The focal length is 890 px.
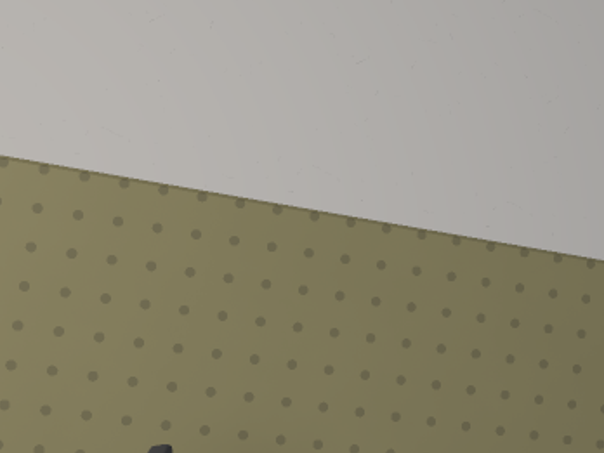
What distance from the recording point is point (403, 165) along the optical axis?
1.250 meters

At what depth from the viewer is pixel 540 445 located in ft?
1.408

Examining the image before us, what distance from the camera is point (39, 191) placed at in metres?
0.410

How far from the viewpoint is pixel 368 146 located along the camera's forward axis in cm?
124.6

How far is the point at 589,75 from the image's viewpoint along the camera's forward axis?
1.303m

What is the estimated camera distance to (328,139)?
1.239m

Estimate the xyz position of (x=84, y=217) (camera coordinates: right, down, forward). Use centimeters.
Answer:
(-9.9, -0.4, 41.2)

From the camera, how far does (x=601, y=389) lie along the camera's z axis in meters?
0.436

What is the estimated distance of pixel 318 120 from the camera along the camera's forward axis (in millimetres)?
1240

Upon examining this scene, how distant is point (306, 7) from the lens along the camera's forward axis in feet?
4.118
